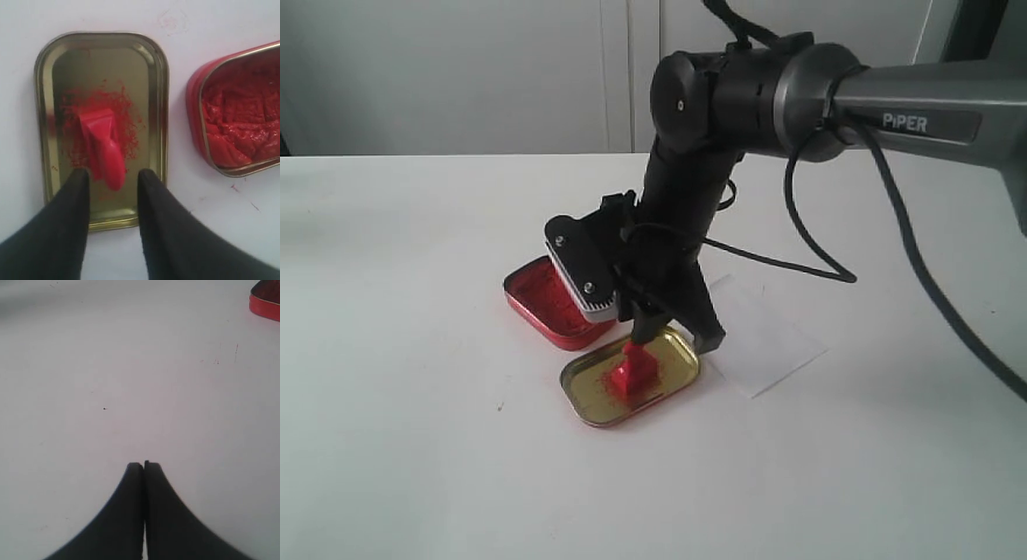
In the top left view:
What's the fingertip-to-target distance if the target is the gold tin lid at <157, 87>? Answer in cm.
Answer: ~10.6 cm
From the wrist camera view, how far is the open red ink tin at <253, 111> from the fingertips? Answer in cm.
Answer: ~14.9 cm
